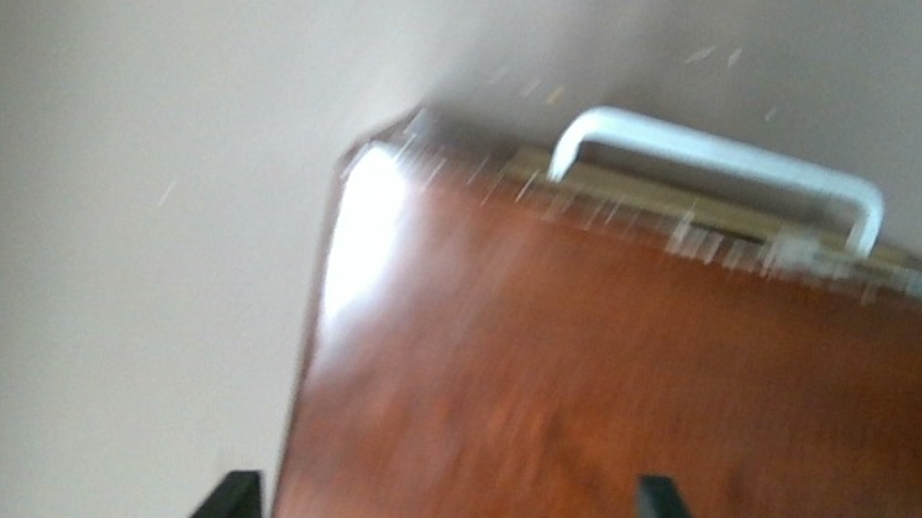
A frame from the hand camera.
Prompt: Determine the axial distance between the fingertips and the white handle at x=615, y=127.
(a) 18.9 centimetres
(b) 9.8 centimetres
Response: (a) 18.9 centimetres

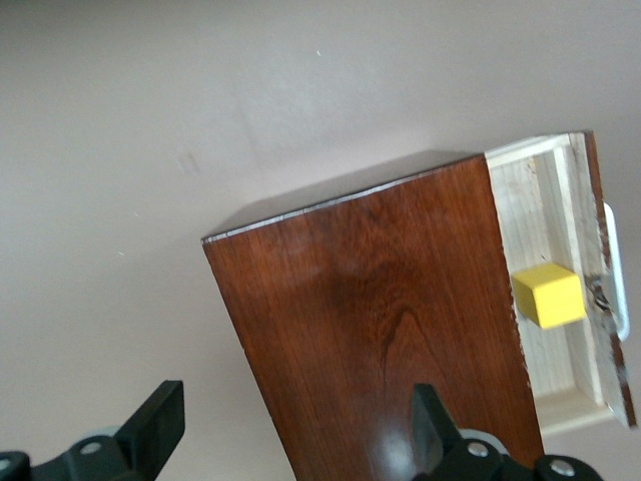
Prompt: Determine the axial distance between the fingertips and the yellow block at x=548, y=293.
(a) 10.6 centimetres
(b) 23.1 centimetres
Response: (b) 23.1 centimetres

